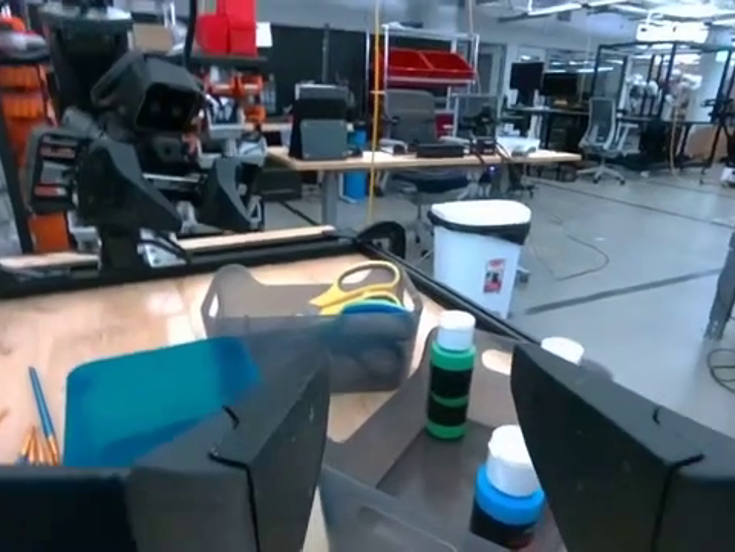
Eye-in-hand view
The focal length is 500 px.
Q: how far away is pixel (126, 261) from the camera in this shot
Give it in centimetres. Answer in JSON.
A: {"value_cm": 68.9}
Q: Does pixel (431, 135) appear closer to the camera than pixel (25, 509) in this picture? Answer in JSON.
A: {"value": false}
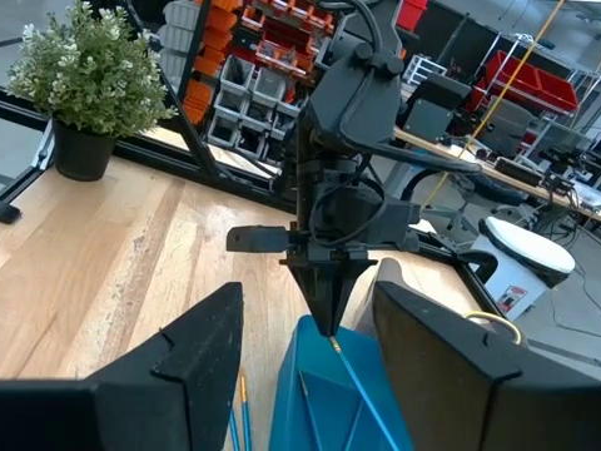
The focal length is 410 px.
Q: how far away is pixel (477, 187) from the camera in this shot
Give it in centimetres. Answer in JSON.
A: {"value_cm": 326.2}
Q: Does pixel (321, 414) appear closer to the camera than pixel (342, 94) in this picture? Answer in JSON.
A: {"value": false}
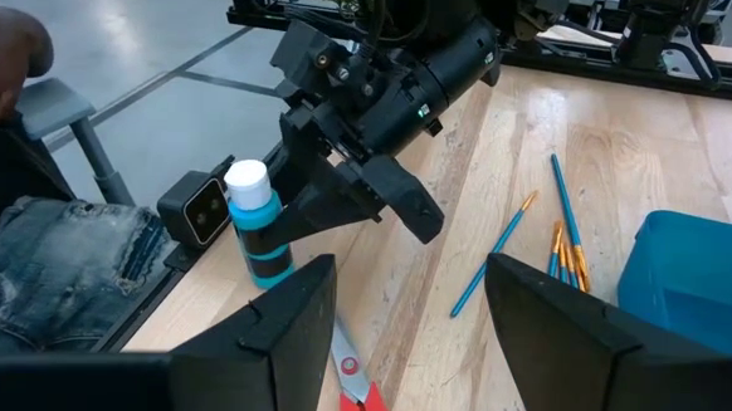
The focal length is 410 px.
Q: how far away is pixel (305, 259) from the camera in this shot
Give it in centimetres. Answer in JSON.
A: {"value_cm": 33.5}
Q: Does pixel (235, 194) appear closer to the camera than pixel (677, 116) in this picture? Answer in JSON.
A: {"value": true}
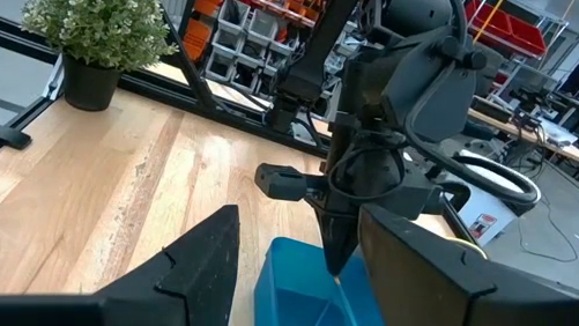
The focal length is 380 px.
Q: how far away is pixel (153, 4) from the camera in this shot
Give it in centimetres. Answer in JSON.
A: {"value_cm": 47.7}
Q: Does pixel (526, 234) appear closer to the camera than pixel (56, 250) in this picture? Answer in JSON.
A: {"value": false}
